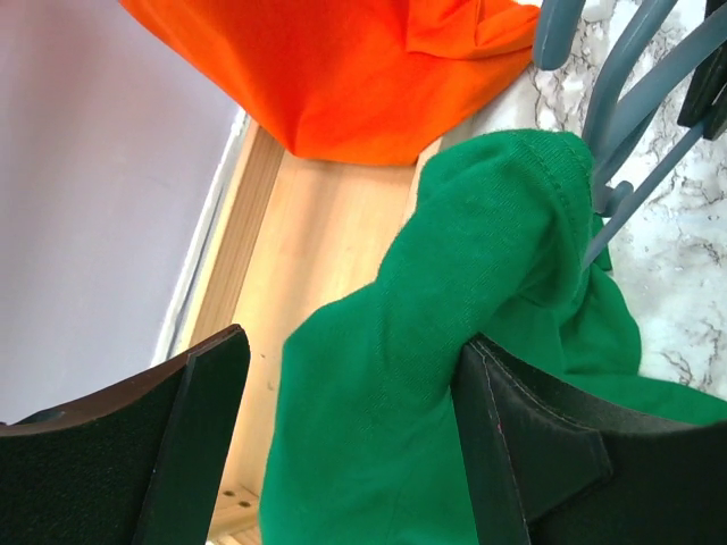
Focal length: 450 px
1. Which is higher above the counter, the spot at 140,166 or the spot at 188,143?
The spot at 140,166
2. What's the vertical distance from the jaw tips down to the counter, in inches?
Roughly 9.3 in
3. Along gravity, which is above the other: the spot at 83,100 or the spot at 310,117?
The spot at 83,100
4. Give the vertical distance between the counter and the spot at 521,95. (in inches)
Roughly 0.0 in
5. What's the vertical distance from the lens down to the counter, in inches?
Roughly 14.2 in
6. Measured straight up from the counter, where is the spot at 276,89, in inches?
Roughly 3.4 in
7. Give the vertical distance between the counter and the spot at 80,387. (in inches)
Roughly 3.2 in
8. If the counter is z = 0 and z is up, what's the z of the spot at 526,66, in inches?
Roughly 0.0 in
